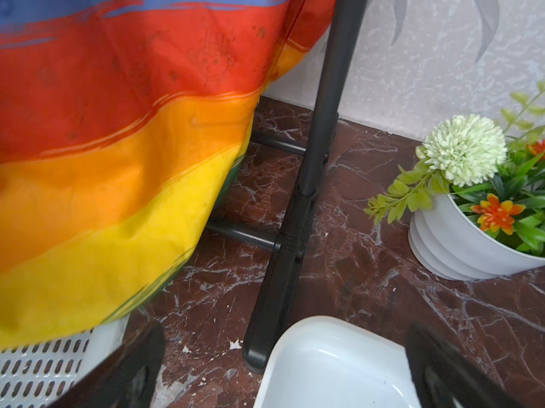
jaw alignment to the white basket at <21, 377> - 24.5 cm left, then 15.8 cm down
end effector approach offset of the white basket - 6.7 cm
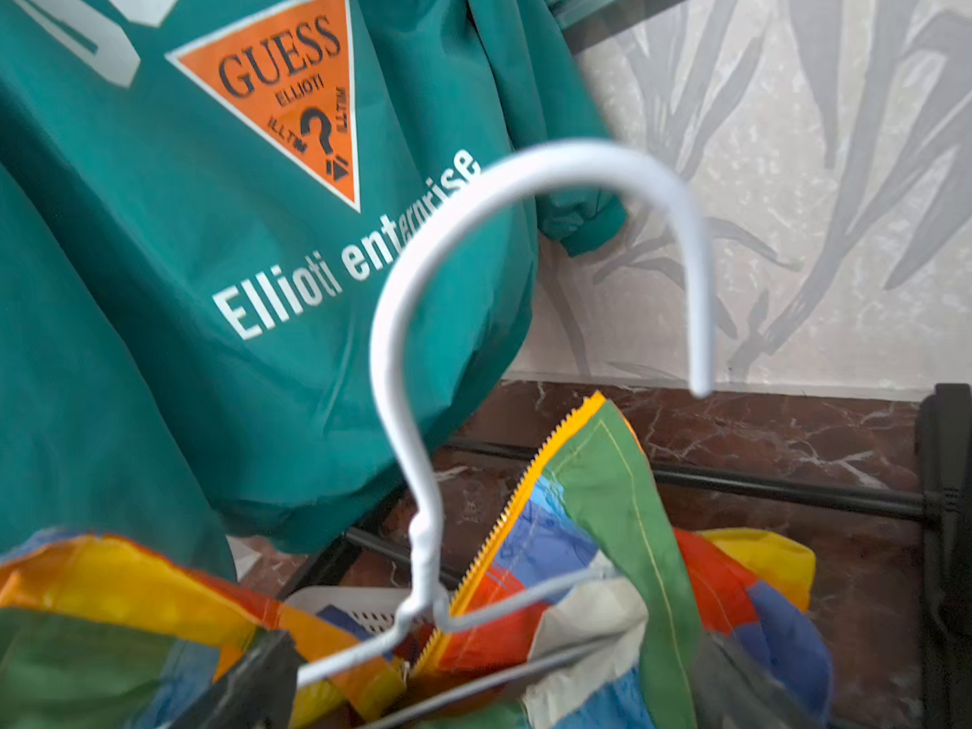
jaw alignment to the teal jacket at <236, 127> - 13.3 cm left, then 9.2 cm up
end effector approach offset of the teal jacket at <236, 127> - 20.6 cm
